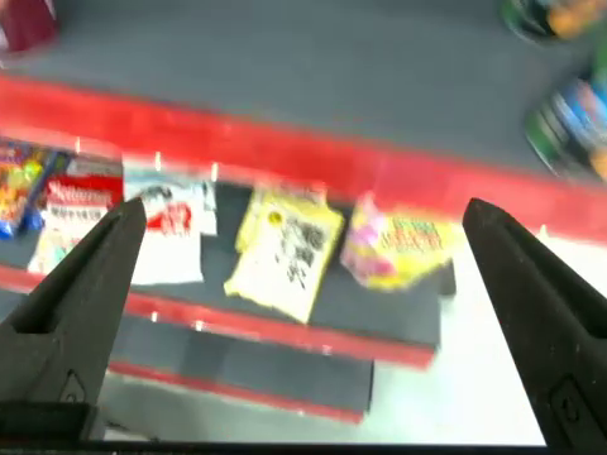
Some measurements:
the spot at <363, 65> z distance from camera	12 in
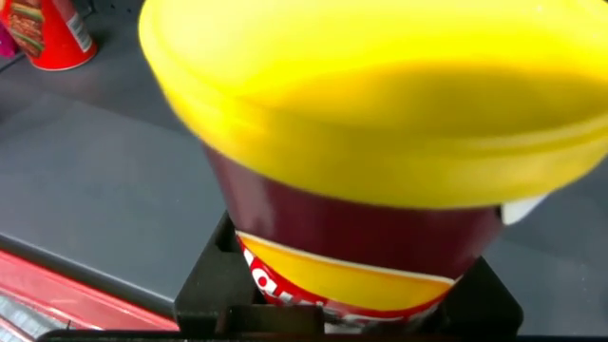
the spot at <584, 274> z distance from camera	10 in
